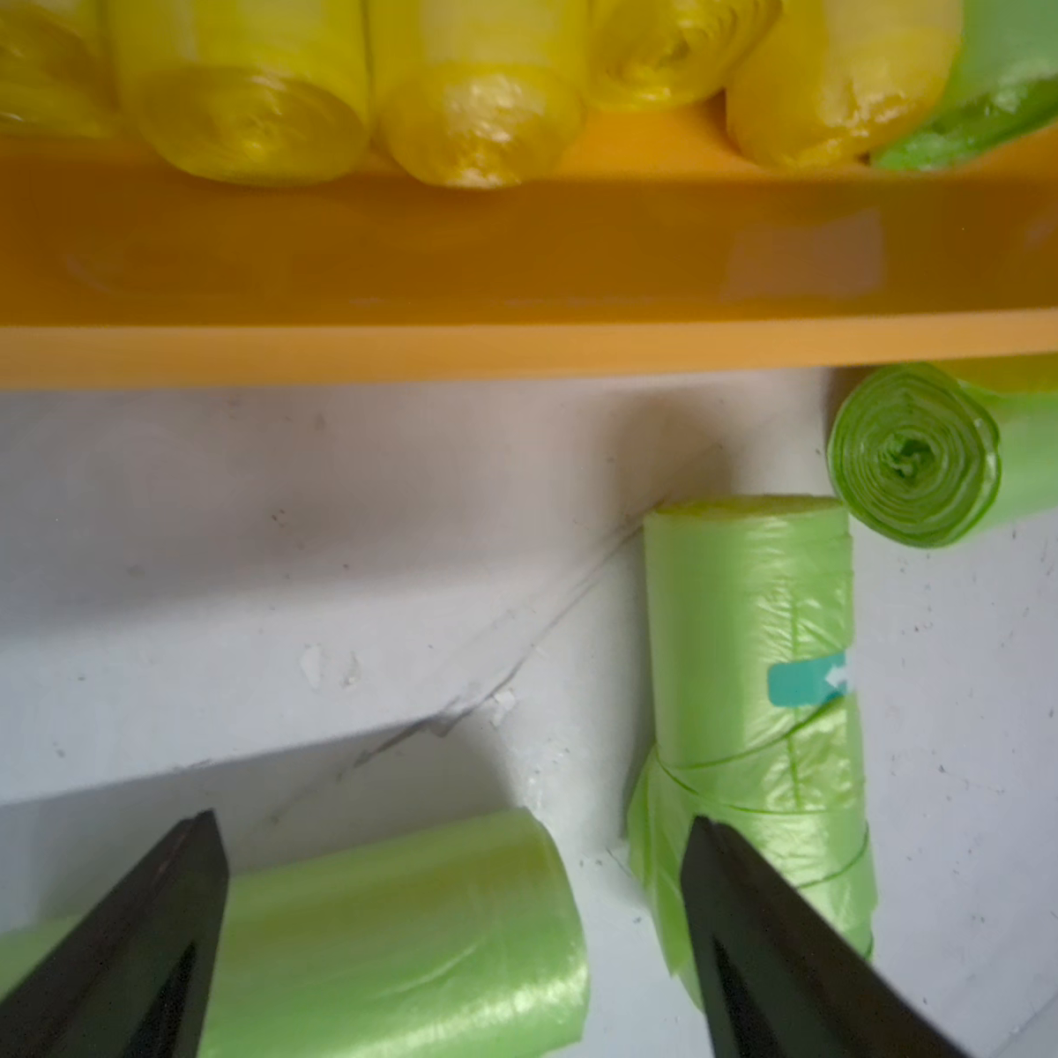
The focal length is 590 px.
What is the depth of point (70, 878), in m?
0.15
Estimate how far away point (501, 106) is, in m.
0.12
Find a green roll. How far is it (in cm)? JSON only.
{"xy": [751, 560], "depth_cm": 13.9}
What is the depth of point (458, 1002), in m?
0.12
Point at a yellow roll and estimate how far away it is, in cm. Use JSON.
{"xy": [475, 63], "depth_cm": 11.2}
